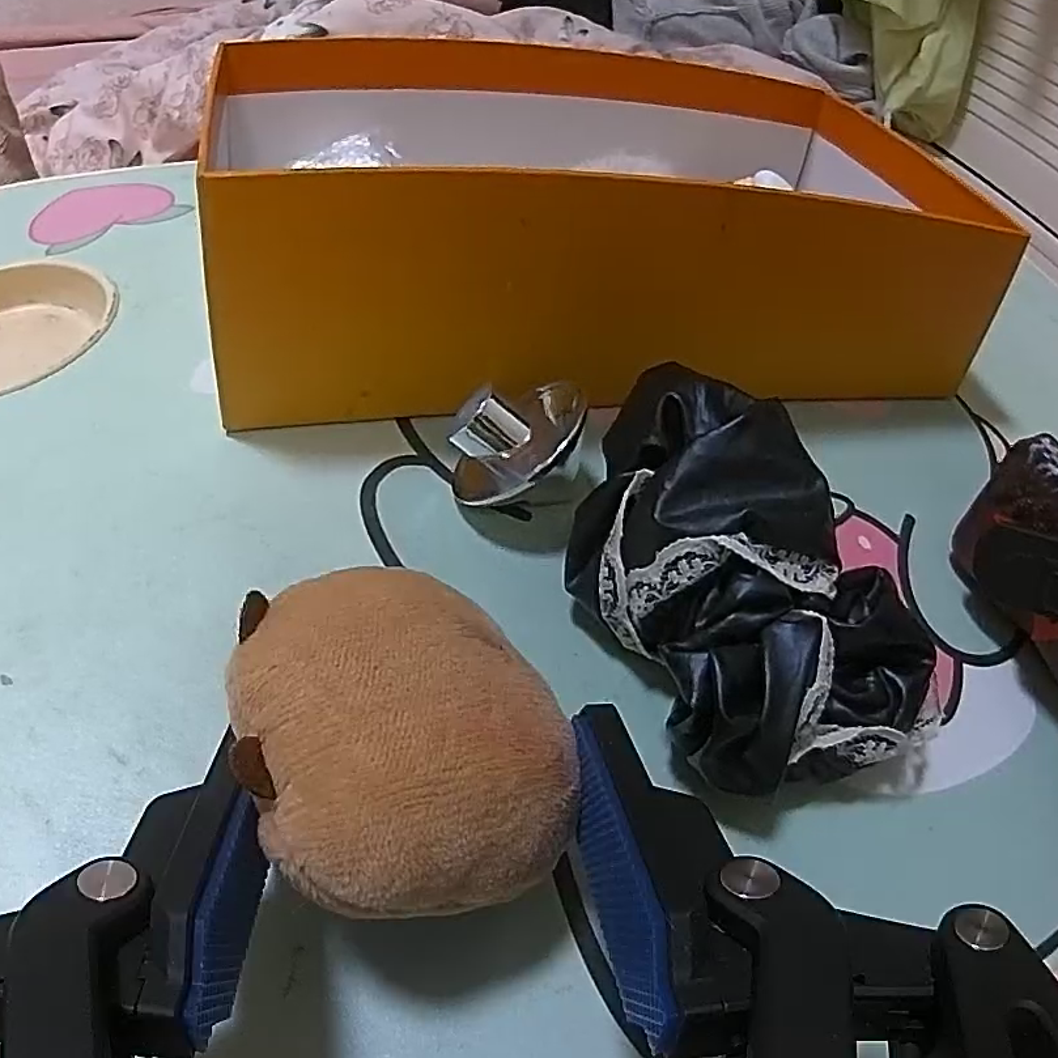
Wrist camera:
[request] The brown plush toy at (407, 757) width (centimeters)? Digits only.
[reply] 4.4
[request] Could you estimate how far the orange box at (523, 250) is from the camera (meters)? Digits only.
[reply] 0.170
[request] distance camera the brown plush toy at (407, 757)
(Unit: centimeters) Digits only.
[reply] 9.2
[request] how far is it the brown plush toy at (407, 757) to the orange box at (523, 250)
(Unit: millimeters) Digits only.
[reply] 119
